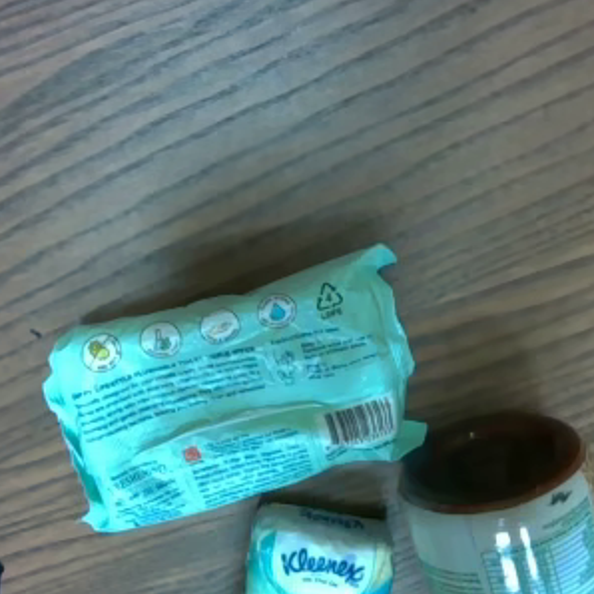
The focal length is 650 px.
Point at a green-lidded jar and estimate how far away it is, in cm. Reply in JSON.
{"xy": [501, 499], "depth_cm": 19.5}
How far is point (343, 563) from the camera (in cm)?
23.1
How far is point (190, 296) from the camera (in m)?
0.231
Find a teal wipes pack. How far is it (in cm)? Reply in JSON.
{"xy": [319, 563], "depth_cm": 23.1}
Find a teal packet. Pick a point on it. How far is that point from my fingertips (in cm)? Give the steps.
Where the fingertips would meet: pixel (337, 587), depth: about 9.5 cm
Teal packet: pixel (228, 393), depth: about 21.6 cm
Forward = object depth - fingertip depth = 21.6 - 9.5 = 12.1 cm
Right of the fingertips: about -3.7 cm
Down from the fingertips: about -2.0 cm
Distance = sqrt(forward^2 + right^2 + down^2) = sqrt(12.1^2 + (-3.7)^2 + (-2.0)^2) = 12.8 cm
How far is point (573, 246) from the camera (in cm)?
23.9
